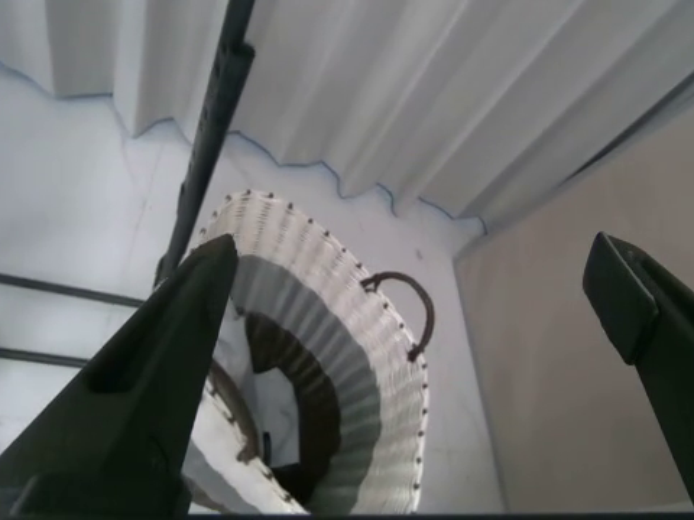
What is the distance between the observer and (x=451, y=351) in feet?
4.408

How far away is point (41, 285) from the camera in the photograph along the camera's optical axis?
0.950 metres

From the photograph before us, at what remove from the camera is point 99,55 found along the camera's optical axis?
3.702 feet

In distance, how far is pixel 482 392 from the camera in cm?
130.2

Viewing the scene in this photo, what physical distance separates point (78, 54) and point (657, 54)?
1346 millimetres

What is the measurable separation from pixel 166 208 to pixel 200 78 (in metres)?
0.320

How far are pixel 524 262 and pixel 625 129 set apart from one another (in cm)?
45.1

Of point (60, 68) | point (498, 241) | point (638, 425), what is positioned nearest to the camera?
point (638, 425)

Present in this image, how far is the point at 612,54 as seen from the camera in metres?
1.051

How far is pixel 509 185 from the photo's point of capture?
4.822 feet

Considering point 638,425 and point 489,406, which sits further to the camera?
point 489,406

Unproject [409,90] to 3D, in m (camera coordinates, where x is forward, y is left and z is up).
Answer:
(1.119, -0.153, 0.411)

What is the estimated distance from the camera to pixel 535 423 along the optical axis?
1.132 m

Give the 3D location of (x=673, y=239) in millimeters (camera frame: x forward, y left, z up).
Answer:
(953, -702, 46)

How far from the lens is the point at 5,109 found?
3.646ft

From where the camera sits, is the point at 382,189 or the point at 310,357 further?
the point at 382,189

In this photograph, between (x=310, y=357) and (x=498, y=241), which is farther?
(x=498, y=241)

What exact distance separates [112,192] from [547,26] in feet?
3.476

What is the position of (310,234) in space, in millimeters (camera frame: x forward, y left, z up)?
(771, 58, 42)

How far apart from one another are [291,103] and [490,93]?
0.509 meters

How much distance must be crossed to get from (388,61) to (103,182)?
28.72 inches

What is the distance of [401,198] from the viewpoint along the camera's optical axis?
1487mm

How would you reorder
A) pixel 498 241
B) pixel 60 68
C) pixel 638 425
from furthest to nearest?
pixel 498 241 > pixel 60 68 > pixel 638 425
